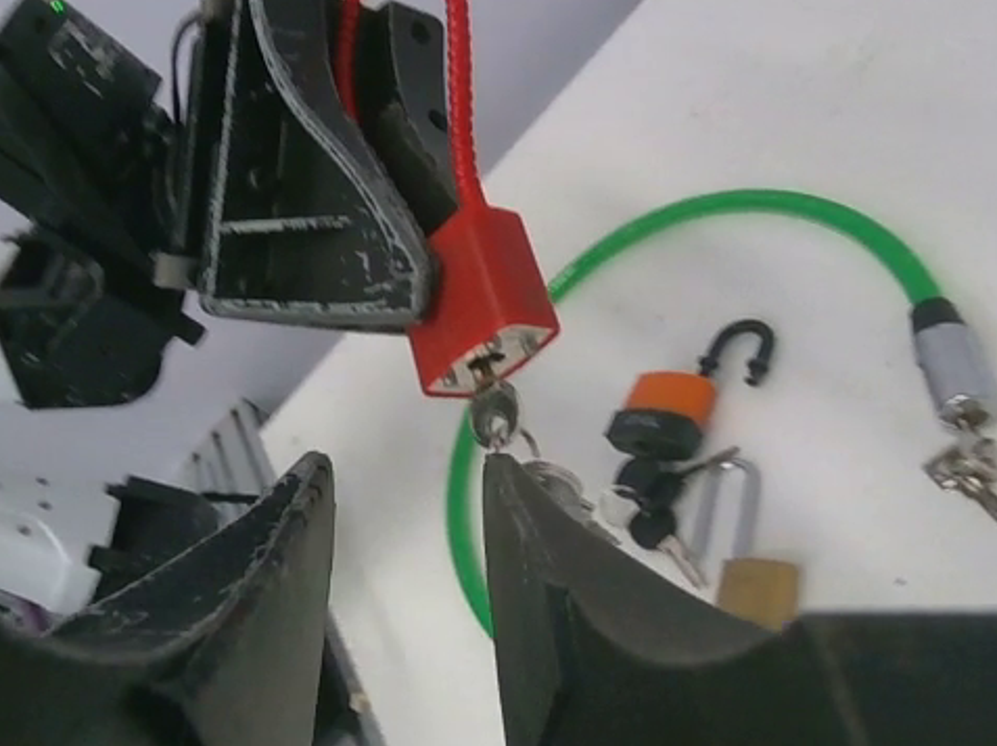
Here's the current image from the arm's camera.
Q1. Does moving the silver cylinder @ [964, 391] leftward, as the camera sees it, eat into the gap between it and the brass padlock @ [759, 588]?
(1) no (2) yes
A1. 2

Q2. With view-space z negative in front of the camera, would the rigid red lock or the brass padlock have a z of greater magnitude? Choose the brass padlock or the rigid red lock.
(1) the brass padlock (2) the rigid red lock
A2. 1

Q3. Which direction, left or right as seen by the camera, moves the brass padlock horizontally farther from the silver cylinder @ [964, 391]?
(1) right (2) left
A3. 2

Q4. If a banner gradually covered the image from the bottom up, which of the rigid red lock or the brass padlock would be hidden first?
(1) the rigid red lock (2) the brass padlock
A4. 2

Q5. Suppose a laser rangefinder on the camera measures both. Which reflection returns sooner, the rigid red lock or the silver cylinder @ [964, 391]?
(1) the rigid red lock (2) the silver cylinder
A5. 1

